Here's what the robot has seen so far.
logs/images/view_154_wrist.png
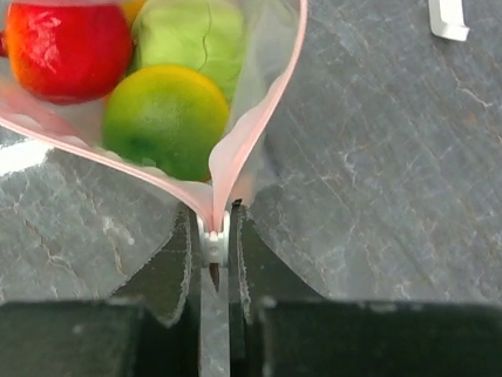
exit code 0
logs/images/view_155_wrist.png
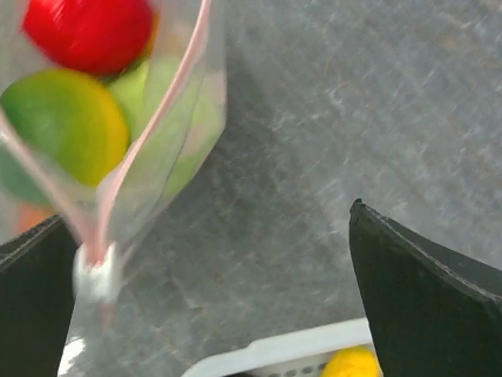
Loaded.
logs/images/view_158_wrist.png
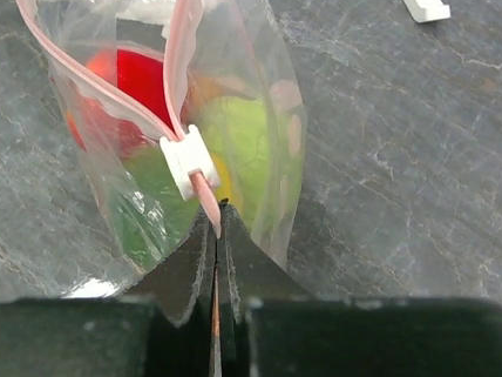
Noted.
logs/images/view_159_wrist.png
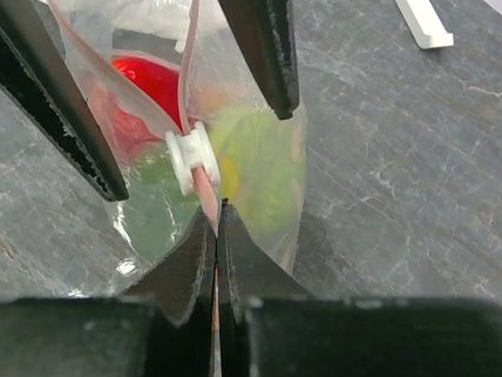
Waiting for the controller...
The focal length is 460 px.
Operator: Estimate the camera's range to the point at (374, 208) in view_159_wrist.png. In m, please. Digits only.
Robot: 0.453
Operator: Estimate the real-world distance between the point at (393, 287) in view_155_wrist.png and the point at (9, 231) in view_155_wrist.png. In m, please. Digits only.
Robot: 0.356
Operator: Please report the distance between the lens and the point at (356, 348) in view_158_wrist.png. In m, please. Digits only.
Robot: 0.033
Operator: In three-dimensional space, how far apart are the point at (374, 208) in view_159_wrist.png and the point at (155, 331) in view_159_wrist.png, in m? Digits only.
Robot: 0.434
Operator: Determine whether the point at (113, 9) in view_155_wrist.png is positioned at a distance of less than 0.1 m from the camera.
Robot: No.
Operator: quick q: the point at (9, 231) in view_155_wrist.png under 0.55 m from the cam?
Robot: Yes.
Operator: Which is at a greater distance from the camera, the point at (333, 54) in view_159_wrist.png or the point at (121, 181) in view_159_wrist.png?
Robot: point at (333, 54) in view_159_wrist.png
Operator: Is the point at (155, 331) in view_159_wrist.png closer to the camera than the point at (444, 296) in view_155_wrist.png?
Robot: Yes.
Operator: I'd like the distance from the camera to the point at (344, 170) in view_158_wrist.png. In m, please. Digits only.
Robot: 0.445
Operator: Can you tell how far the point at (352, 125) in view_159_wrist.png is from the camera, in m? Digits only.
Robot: 0.495
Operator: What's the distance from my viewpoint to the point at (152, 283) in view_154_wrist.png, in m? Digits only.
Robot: 0.086
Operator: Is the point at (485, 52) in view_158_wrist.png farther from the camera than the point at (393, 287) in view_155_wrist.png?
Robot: Yes.
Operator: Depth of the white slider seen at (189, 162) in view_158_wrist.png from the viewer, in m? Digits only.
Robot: 0.107
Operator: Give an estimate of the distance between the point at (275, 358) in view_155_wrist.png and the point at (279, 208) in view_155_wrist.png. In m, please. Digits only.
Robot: 0.158
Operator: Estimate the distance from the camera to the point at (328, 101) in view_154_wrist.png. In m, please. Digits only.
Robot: 0.465
